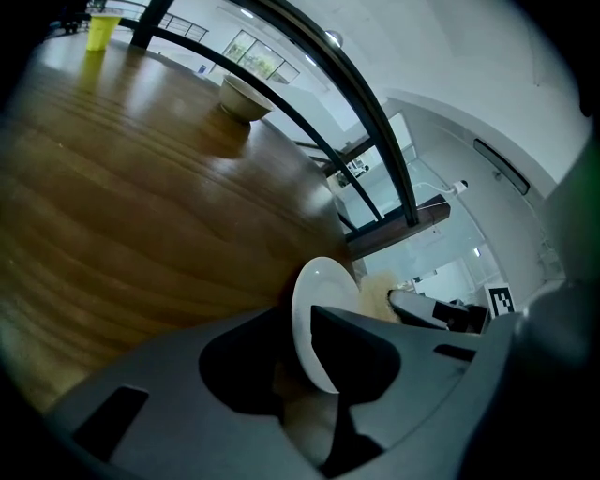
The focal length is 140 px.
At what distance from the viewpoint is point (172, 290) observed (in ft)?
0.221

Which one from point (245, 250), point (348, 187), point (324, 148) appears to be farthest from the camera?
point (348, 187)

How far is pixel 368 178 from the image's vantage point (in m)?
3.728

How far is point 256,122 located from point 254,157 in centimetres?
14.9

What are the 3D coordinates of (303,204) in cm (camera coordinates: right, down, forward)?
(0.6, -5.8, 23.1)

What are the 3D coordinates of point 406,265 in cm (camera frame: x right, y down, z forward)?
(214.7, 53.2, 244.5)

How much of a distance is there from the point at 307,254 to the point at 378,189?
4105 mm

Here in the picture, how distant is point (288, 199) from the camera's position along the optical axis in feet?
0.673

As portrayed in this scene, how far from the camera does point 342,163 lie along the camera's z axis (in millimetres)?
530

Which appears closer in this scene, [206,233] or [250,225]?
[206,233]

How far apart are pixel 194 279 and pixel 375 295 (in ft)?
0.638

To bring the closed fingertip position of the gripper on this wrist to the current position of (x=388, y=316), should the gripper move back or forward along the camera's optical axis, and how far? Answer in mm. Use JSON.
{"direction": "forward", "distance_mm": 31}

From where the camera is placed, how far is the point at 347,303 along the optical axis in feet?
0.564

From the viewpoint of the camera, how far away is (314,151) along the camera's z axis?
1878 mm

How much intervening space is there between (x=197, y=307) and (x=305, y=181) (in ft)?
0.917

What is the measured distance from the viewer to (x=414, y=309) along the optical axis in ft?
0.401

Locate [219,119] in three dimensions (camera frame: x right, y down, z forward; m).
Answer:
(-0.125, -0.188, 0.165)

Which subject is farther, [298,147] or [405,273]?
[405,273]

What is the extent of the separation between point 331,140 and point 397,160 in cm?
170.3

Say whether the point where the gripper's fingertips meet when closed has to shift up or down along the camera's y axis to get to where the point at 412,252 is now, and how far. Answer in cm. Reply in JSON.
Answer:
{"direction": "down", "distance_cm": 21.5}

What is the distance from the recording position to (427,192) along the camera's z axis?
246.5 cm

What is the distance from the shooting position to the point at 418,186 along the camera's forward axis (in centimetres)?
256.9

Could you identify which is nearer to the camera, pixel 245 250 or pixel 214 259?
pixel 214 259

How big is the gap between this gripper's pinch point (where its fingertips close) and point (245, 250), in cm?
7.1

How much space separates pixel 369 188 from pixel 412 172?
4.007ft

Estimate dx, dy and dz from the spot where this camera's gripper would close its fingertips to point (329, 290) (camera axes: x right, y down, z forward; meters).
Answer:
(0.028, 0.008, 0.054)

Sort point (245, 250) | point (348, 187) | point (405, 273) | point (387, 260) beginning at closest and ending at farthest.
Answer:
point (245, 250) → point (405, 273) → point (387, 260) → point (348, 187)
